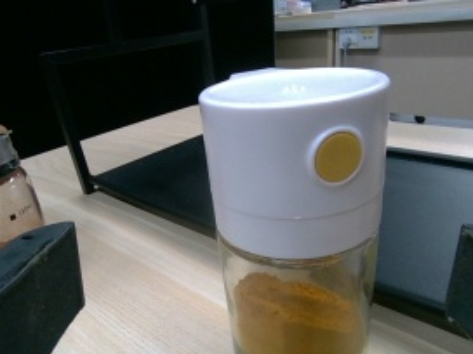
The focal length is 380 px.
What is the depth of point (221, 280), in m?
0.231
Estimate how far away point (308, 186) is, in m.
0.102
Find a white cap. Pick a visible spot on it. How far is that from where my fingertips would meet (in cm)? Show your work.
Where the fingertips would meet: pixel (256, 237), depth ~ 11.2 cm
White cap: pixel (296, 120), depth ~ 9.4 cm
Ahead = object depth - fingertip depth = 9.4 - 11.2 = -1.8 cm
Right of the fingertips ~ 0.8 cm
Down from the fingertips ~ -3.0 cm
Straight-line distance = sqrt(ahead**2 + right**2 + down**2) = sqrt((-1.8)**2 + 0.8**2 + (-3.0)**2) = 3.6 cm
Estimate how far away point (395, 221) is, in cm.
26.6
